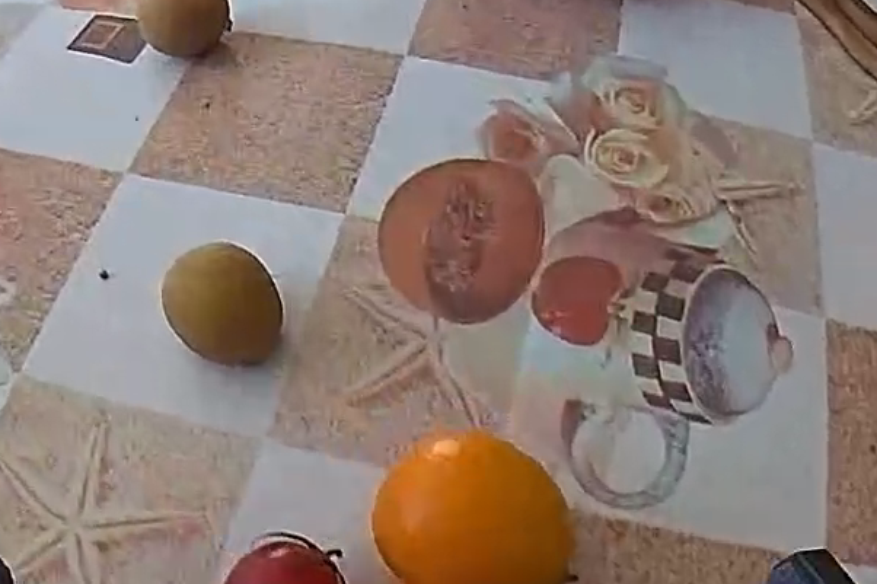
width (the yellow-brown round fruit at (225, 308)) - 2.7 cm
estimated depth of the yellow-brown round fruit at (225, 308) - 19.3 cm
